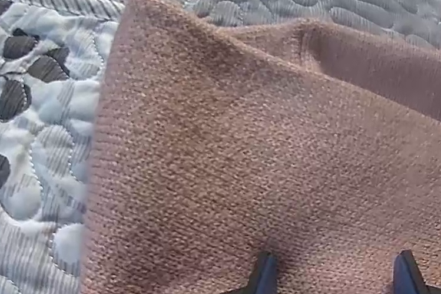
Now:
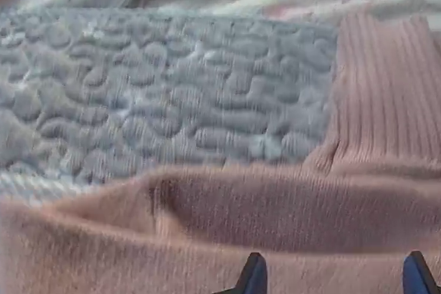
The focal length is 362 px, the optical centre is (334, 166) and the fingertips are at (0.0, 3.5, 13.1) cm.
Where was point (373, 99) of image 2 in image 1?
out of view
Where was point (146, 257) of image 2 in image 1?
[301, 84]
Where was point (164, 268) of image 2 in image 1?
[320, 98]
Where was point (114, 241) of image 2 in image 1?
[267, 63]
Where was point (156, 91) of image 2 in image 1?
out of view
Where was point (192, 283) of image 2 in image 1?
[348, 117]
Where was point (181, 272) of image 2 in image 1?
[337, 104]
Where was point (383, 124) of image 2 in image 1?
out of view
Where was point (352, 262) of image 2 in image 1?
out of view
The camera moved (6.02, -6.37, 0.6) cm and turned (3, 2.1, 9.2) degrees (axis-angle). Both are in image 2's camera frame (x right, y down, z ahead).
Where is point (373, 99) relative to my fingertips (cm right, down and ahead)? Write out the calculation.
Match in image 1: out of view, so can't triangulate
Depth ≈ 23.5 cm
Right of the camera ≈ 2.6 cm
Down from the camera ≈ -4.5 cm
Offset = (right, down, depth) - fingertips = (2.6, -4.5, 23.5) - (0.0, 3.5, 13.1) = (2.6, -8.0, 10.4) cm
Between the fingers? no
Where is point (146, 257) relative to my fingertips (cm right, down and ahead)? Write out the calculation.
Match in image 1: (301, 84)
Lens distortion: too large to triangulate
Depth ≈ 14.1 cm
Right of the camera ≈ -8.3 cm
Down from the camera ≈ 4.0 cm
Offset = (right, down, depth) - fingertips = (-8.3, 4.0, 14.1) - (0.0, 3.5, 13.1) = (-8.3, 0.5, 1.0) cm
Between the fingers? no
